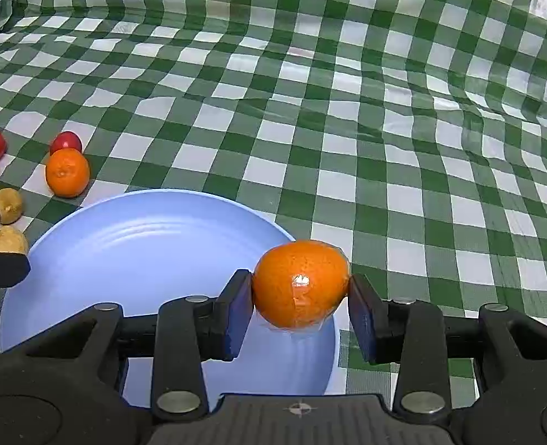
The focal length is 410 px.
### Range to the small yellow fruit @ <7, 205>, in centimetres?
26.8 centimetres

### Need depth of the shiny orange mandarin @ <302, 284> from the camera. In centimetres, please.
13.4 centimetres

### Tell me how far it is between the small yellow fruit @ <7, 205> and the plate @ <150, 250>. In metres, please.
0.121 metres

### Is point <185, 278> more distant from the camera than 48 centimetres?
No

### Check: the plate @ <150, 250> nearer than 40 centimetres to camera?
Yes

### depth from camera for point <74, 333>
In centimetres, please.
8.2 centimetres

